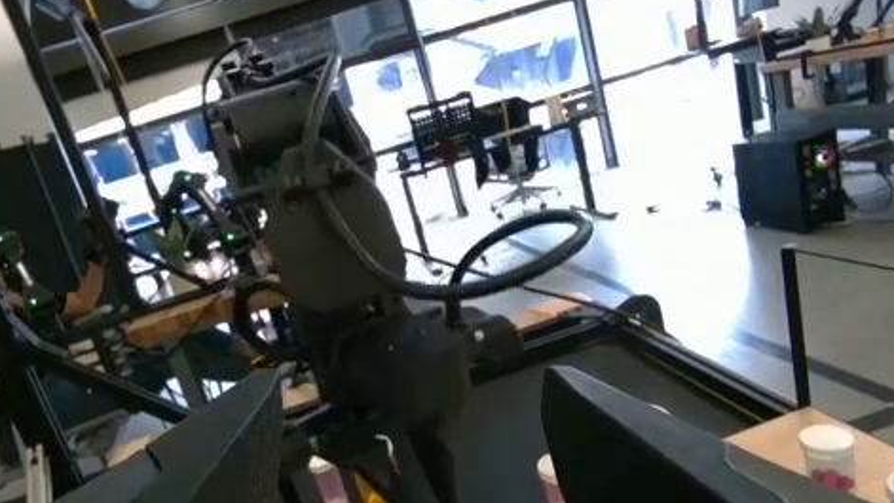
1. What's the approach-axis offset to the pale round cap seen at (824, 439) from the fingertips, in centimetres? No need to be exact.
21 centimetres
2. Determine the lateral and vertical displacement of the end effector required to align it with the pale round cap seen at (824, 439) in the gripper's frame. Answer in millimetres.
right: 250 millimetres / down: 142 millimetres
